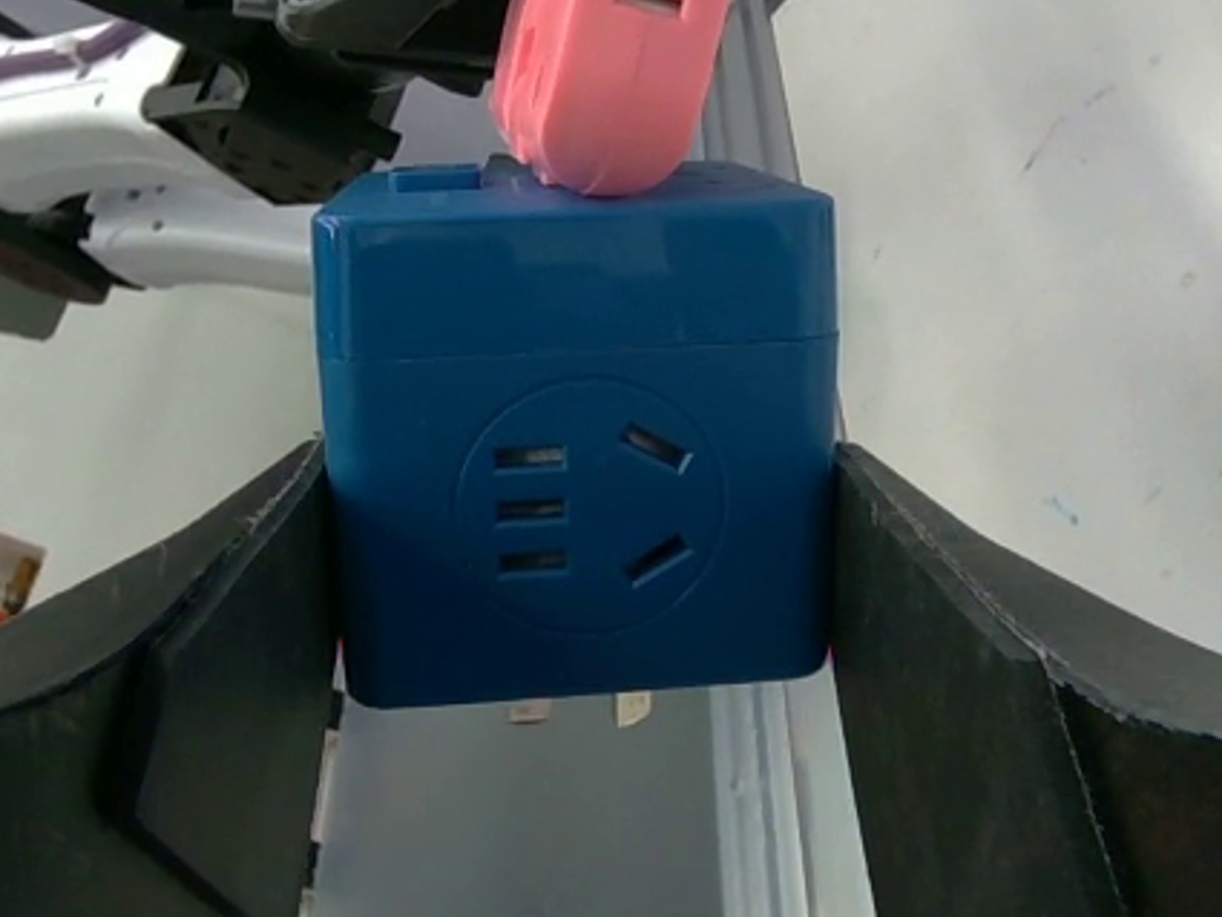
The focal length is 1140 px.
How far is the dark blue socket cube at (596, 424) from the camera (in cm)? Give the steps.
Real span ≈ 5.7 cm
Opposite edges: (329, 442), (832, 410)
Span in the image = √((832 - 329)² + (442 - 410)²) = 504 px
Depth = focal length · real span / span in the image = 1140 · 5.7 / 504 = 12.9 cm
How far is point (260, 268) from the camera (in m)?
0.500
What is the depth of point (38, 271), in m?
0.521
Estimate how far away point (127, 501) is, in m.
2.550
